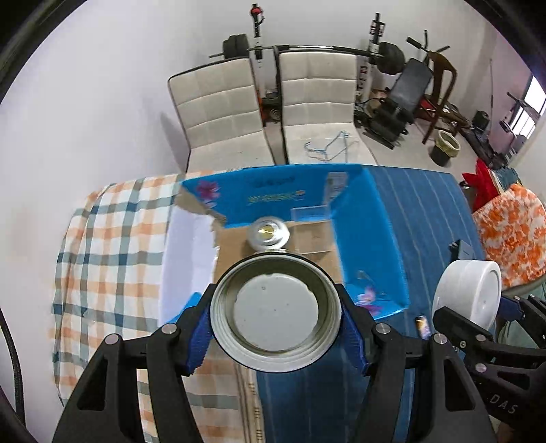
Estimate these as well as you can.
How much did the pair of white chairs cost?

The photo can't show what the chairs cost.

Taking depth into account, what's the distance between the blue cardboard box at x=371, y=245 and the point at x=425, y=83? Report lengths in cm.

It's about 184.2cm.

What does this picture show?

A black gripper holds a round metal object above an open blue box on a cloth-covered table, with two white chairs and gym equipment behind it.

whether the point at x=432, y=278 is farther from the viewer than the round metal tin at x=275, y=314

Yes

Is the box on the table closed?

No, it's open.

